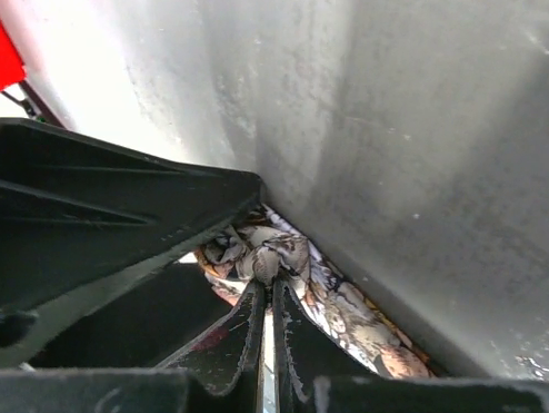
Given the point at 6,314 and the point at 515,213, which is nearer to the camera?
the point at 515,213

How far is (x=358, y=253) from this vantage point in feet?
0.394

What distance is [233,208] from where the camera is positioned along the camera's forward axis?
134 mm

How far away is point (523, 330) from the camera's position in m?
0.084

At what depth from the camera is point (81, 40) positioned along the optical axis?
0.759 ft

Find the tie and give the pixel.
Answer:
(355,312)

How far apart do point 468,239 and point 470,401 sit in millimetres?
56

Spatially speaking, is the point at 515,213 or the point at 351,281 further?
the point at 351,281

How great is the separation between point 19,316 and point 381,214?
0.088 metres

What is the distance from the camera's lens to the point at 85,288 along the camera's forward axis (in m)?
0.111

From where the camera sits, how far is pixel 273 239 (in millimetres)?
138

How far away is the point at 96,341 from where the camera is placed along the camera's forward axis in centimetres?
16.6

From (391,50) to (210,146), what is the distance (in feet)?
0.333

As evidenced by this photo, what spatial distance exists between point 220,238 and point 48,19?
0.207 metres

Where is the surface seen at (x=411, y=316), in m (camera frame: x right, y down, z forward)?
(0.037, 0.030, 0.115)

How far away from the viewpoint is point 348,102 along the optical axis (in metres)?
0.091

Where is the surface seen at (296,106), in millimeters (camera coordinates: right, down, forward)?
(5, -24, 106)

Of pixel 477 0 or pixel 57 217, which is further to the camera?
pixel 57 217
